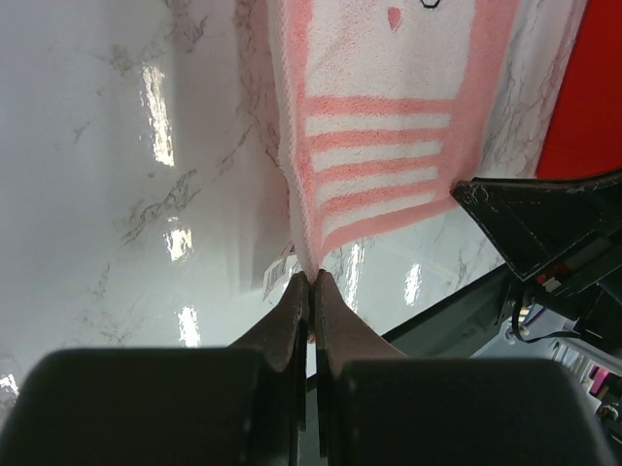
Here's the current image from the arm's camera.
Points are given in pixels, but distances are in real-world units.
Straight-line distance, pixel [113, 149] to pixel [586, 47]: 0.384 m.
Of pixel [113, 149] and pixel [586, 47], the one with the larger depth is pixel [586, 47].
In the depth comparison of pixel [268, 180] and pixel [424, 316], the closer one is pixel [268, 180].
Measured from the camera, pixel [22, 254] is 0.131 m away.
